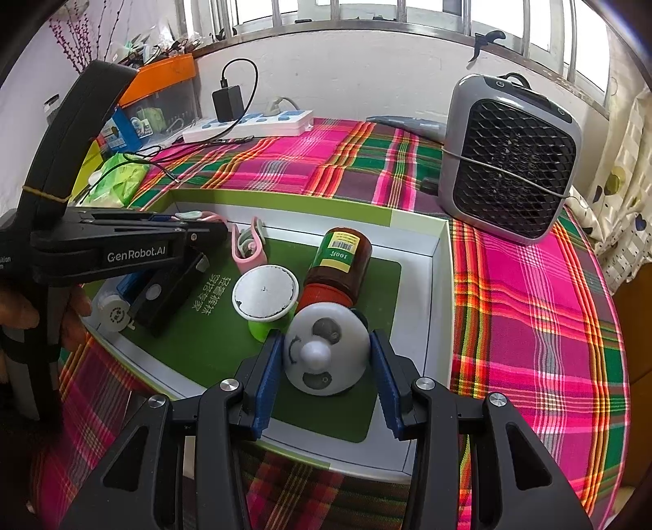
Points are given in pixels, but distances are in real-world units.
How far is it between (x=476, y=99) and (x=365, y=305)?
0.162m

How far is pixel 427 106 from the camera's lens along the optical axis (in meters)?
0.414

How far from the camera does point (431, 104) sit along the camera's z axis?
407 mm

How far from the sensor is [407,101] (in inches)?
16.52

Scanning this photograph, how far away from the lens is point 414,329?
136 mm

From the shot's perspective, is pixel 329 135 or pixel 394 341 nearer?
pixel 394 341

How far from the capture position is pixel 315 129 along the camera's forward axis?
1.182 feet

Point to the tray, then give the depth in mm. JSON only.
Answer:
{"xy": [442, 261], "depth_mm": 140}

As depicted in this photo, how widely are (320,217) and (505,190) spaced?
0.145 m

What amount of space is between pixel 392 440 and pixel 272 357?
0.071 metres

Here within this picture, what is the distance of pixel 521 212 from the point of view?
0.149m

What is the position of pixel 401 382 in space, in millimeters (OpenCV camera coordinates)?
(27, 37, 78)

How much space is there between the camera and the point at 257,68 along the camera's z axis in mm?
436

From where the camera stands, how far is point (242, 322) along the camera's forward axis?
0.472 ft

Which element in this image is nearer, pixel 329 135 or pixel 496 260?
pixel 496 260

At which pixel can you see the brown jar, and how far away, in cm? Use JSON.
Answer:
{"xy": [340, 267], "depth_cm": 12.8}

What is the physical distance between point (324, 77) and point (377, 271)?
1.663 ft

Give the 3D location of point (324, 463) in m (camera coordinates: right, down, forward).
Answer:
(0.000, 0.066, 0.069)

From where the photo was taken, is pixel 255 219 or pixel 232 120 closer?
pixel 255 219
